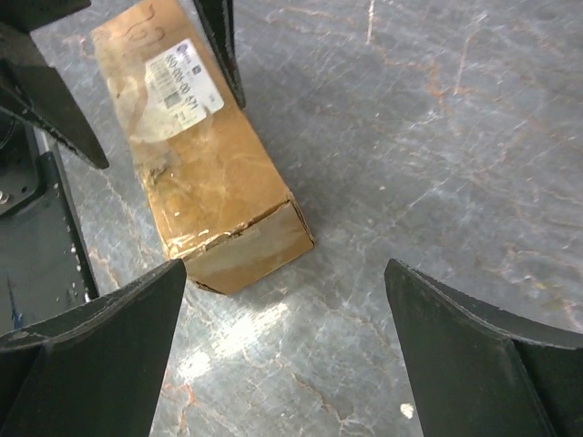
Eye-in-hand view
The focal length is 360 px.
Q: How far does the camera sit from the spot at pixel column 482, row 299 (cm)?
A: 20.3
Q: How far does the camera sit from the spot at pixel column 237, row 309 (cm)?
A: 23.8
Q: How far does the camera sit from the spot at pixel column 260, row 52 (cm)?
A: 32.9
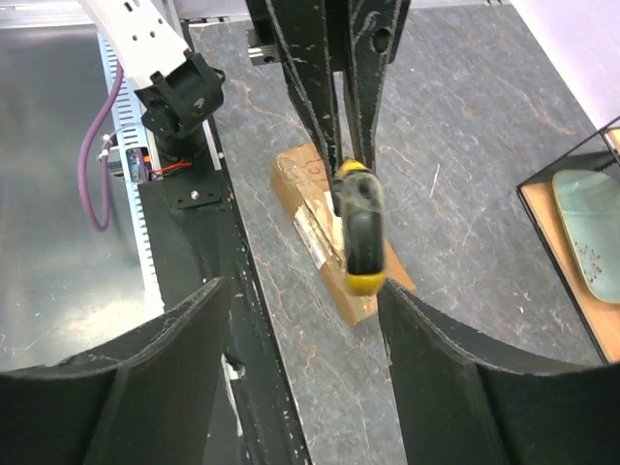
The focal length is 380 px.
Q: How far does the camera sit from the spot at pixel column 402, row 390 (cm)?
A: 11.5
Q: How far does the camera sit from the spot at pixel column 560, row 355 (cm)?
A: 53.0
Q: How far does the camera sit from the spot at pixel column 150, row 351 (cm)?
A: 8.0
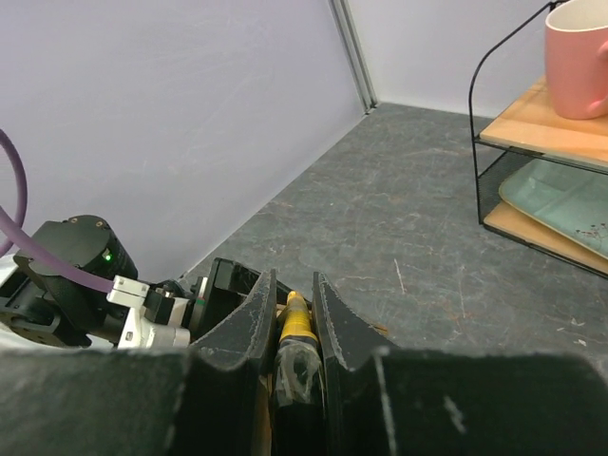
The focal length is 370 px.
Q: How far does the camera sit from the spot at pixel column 263, row 346 (cm)?
A: 7.9
Q: How far does the camera sit from the spot at pixel column 538, row 199 (cm)?
A: 52.2
Q: How far does the camera sit from the spot at pixel column 510, row 158 (cm)?
A: 52.7
